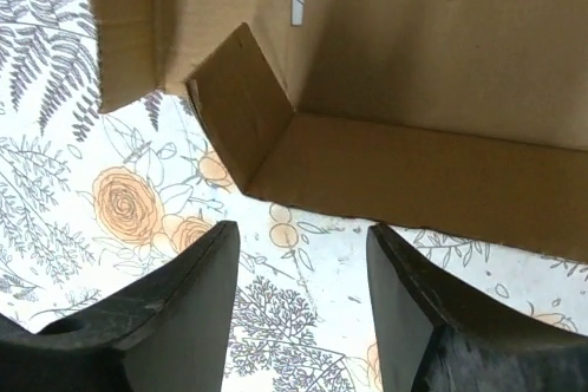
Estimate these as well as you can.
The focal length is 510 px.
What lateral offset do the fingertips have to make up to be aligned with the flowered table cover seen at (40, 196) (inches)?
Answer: 5in to the left
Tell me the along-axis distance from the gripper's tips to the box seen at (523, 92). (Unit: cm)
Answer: Approximately 4cm
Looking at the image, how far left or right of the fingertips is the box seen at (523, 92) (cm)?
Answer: 7cm to the right
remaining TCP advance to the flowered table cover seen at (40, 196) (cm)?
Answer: Approximately 7cm
